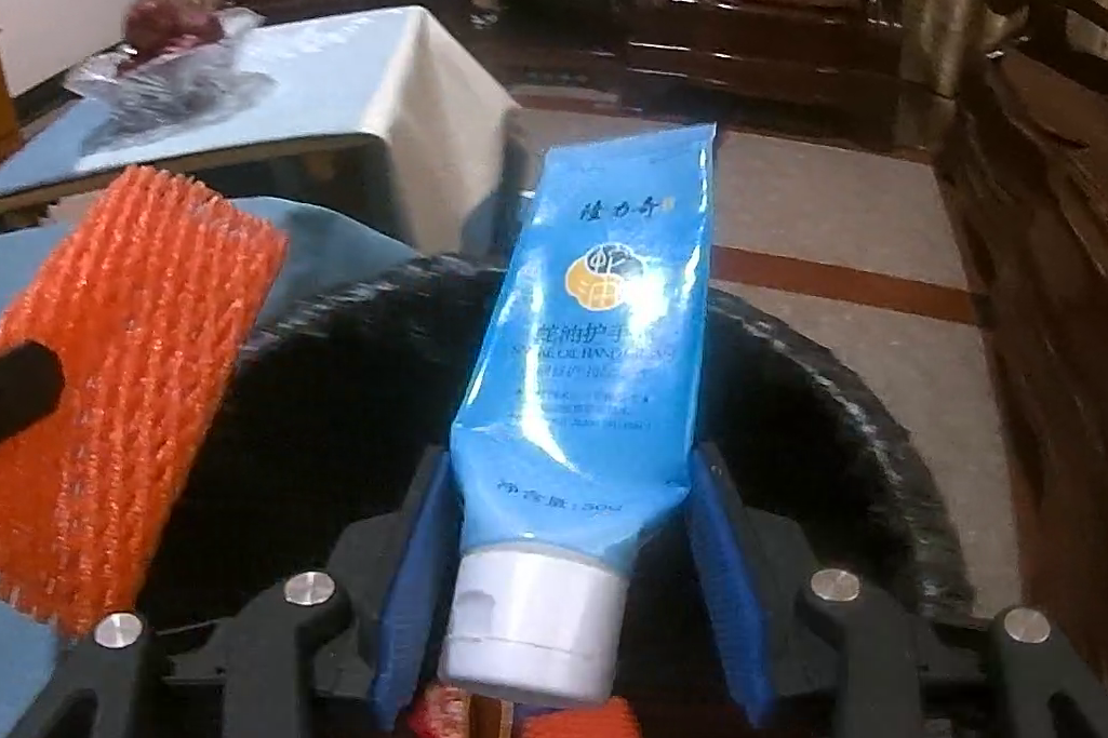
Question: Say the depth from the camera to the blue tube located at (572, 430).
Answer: 11.8 cm

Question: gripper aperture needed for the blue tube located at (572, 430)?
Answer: 4.4 cm

